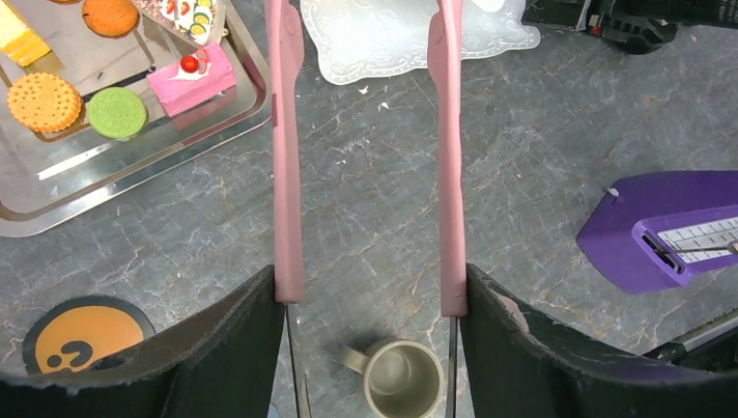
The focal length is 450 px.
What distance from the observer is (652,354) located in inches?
18.74

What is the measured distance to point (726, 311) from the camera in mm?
510

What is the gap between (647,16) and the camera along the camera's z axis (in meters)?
0.376

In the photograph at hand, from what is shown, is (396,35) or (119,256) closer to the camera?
(119,256)

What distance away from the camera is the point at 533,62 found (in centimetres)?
49.7

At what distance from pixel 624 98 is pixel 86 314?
59.0 cm

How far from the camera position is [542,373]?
0.073 m

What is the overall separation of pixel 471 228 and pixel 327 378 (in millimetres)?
197

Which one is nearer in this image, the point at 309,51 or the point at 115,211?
the point at 115,211

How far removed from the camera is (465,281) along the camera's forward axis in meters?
0.130

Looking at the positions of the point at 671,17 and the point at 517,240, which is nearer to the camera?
the point at 671,17

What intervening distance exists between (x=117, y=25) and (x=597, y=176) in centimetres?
49.8

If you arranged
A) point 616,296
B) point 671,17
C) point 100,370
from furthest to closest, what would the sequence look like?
point 616,296 > point 671,17 > point 100,370

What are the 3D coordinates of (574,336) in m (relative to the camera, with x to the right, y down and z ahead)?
(0.041, 0.025, 0.087)

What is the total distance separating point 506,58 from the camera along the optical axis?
489 mm

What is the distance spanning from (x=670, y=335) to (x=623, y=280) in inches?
3.67

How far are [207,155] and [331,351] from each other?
204mm

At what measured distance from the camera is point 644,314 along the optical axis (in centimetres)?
48.0

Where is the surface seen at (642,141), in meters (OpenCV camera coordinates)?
(0.320, -0.079, 0.517)

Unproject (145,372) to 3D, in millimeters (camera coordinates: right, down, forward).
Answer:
(-33, 24, 65)

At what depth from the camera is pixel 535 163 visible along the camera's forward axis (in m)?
0.477

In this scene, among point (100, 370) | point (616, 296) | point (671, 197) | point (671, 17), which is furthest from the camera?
point (616, 296)

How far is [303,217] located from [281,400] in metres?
0.159
